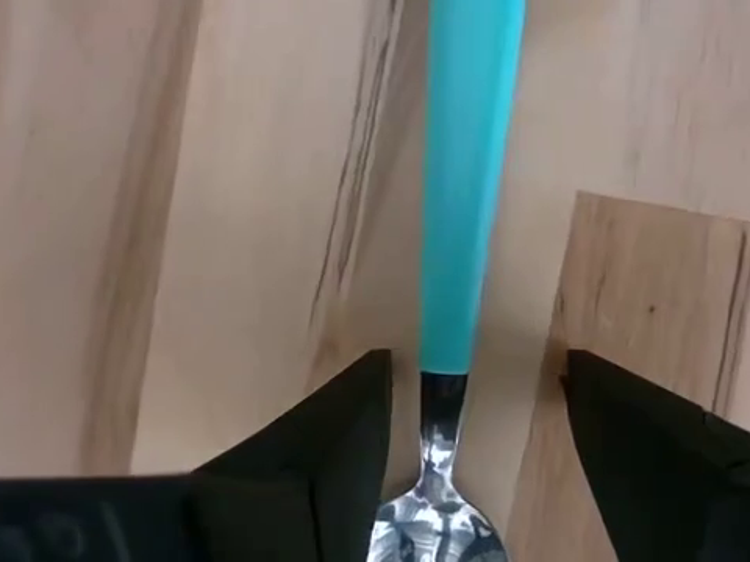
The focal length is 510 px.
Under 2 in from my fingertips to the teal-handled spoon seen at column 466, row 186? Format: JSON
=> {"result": true}
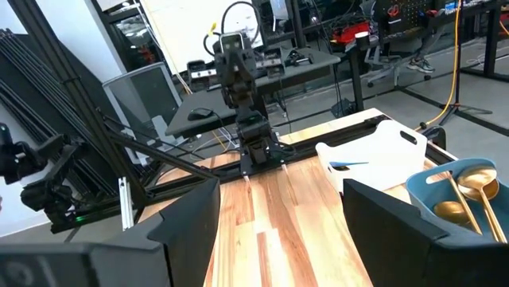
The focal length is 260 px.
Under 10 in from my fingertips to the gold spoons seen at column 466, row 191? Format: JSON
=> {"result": false}
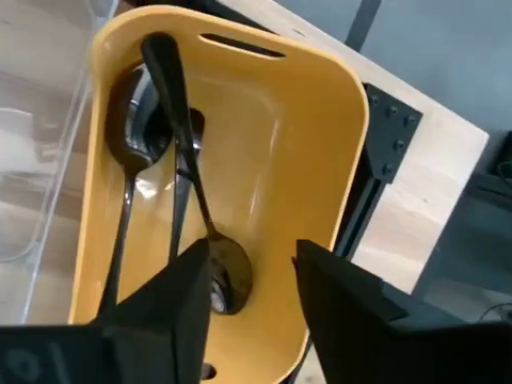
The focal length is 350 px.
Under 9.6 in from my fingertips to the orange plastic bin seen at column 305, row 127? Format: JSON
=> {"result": true}
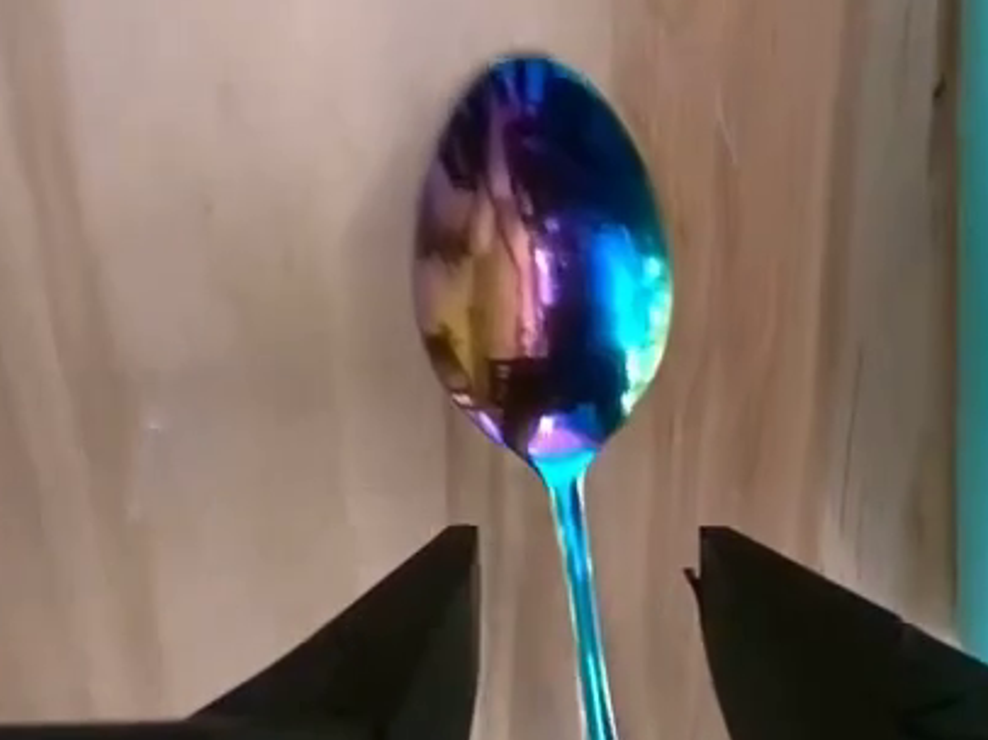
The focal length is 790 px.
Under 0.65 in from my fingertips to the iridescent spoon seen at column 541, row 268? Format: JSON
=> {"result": false}
